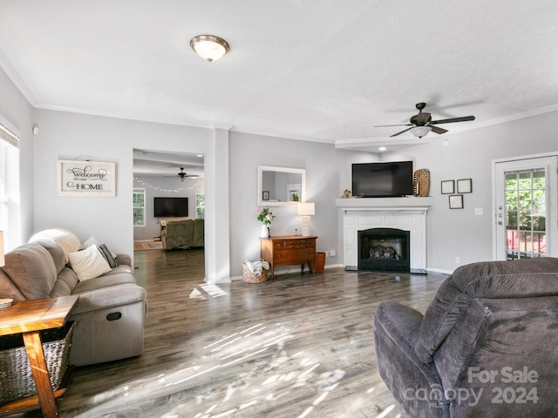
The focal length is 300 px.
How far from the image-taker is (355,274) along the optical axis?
5492mm

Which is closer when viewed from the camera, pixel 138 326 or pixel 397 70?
pixel 138 326

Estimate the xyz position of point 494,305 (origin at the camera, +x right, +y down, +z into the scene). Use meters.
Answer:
(0.79, 0.35, 1.10)

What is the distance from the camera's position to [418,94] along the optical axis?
3.66 metres

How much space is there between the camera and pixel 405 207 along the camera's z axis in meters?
5.74

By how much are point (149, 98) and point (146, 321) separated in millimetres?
2663

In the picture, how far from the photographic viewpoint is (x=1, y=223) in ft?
9.95

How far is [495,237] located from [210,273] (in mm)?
4613

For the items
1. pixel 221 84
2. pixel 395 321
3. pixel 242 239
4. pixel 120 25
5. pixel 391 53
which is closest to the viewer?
pixel 395 321

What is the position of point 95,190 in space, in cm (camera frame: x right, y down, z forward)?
(-252, -26, 412)

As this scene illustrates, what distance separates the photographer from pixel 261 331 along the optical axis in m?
2.96

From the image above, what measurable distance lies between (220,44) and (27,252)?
83.9 inches

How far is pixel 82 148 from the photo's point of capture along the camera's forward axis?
409 cm

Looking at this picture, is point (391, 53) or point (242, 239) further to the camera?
point (242, 239)

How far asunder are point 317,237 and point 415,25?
162 inches

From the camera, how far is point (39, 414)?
179 centimetres

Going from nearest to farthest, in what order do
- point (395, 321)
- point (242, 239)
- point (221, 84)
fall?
point (395, 321) < point (221, 84) < point (242, 239)

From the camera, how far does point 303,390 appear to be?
1.99 m

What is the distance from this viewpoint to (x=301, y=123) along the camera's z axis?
4.93m

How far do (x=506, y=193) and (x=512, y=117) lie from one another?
1.15 meters

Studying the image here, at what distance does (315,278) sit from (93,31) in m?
4.40

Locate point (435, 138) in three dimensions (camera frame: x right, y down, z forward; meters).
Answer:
(2.93, -1.31, 5.61)

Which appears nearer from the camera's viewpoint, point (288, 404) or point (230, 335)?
point (288, 404)
